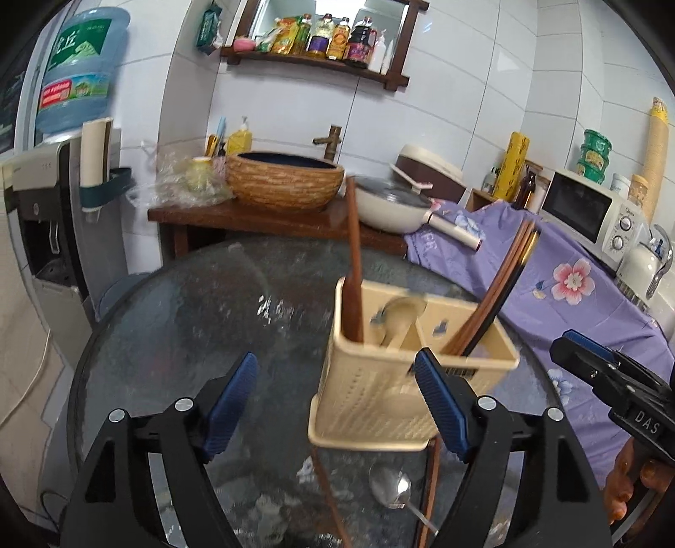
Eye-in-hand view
hey which is further back, the spot at x=349, y=148 or the spot at x=433, y=304
Answer: spot at x=349, y=148
Compare the spot at x=400, y=165 with the spot at x=122, y=321: which one is closer to the camera?
Answer: spot at x=122, y=321
Quick one: the spot at x=299, y=310 or the spot at x=284, y=256, which is farther out from the camera?
Answer: spot at x=284, y=256
What depth would a depth sensor at the camera report for the spot at x=417, y=70, in cm?
Answer: 80.2
need distance the spot at x=417, y=70 to the spot at x=122, y=321
[cm]
Answer: 129.9
